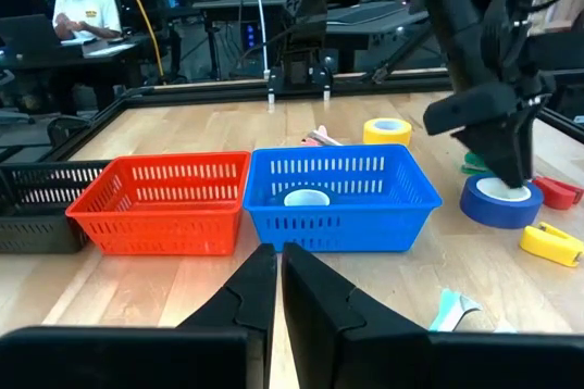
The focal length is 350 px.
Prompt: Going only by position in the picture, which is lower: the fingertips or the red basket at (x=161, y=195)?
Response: The fingertips.

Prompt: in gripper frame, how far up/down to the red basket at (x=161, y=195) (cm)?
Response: down 8.0

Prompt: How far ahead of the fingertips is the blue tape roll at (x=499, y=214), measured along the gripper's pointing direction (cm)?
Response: 20.0

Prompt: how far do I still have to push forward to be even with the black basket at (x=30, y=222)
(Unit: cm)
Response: 18.8

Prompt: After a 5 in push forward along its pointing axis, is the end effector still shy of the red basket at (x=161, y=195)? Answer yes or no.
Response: Yes.

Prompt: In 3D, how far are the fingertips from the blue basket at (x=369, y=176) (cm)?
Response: 29.4

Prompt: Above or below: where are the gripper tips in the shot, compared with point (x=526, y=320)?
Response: Above.

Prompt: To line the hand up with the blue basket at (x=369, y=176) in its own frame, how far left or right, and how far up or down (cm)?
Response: right 12.2, down 5.1

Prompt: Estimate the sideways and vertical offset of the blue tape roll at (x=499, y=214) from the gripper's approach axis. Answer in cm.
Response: right 22.4, down 6.9

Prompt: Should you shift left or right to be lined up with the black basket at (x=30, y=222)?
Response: left

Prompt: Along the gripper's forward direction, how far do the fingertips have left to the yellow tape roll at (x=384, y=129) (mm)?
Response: 351

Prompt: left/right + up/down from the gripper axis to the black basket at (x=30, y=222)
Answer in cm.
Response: left 20.1, down 7.2

